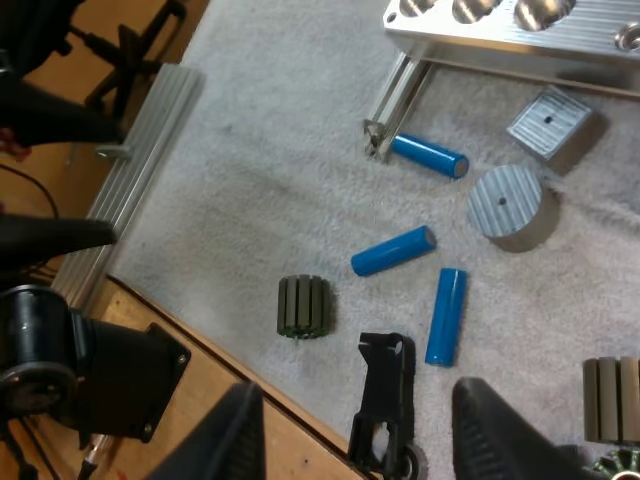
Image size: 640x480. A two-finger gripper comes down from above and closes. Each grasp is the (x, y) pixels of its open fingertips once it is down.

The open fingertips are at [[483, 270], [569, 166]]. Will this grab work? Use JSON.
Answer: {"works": false, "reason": "blocked"}

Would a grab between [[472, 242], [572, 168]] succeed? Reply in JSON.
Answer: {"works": false, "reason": "blocked"}

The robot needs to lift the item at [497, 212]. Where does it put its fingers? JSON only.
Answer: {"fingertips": [[467, 191], [552, 260]]}

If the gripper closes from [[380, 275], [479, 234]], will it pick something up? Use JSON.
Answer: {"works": false, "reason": "finger_hits_object"}

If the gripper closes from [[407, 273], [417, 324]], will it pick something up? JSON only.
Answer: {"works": false, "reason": "misses"}

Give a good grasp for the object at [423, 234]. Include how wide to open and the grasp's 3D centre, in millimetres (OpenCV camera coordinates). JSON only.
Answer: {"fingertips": [[392, 232], [398, 279]], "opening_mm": 39, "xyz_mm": [51, 4, 453]}

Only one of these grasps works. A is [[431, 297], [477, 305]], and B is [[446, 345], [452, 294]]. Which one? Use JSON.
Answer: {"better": "A", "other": "too_narrow"}

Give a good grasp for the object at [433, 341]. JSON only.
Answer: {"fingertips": [[424, 317], [477, 321]]}

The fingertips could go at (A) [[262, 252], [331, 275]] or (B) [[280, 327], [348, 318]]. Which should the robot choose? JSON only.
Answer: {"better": "B", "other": "slips"}

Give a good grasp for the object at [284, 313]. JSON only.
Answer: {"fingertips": [[313, 352], [315, 270]]}

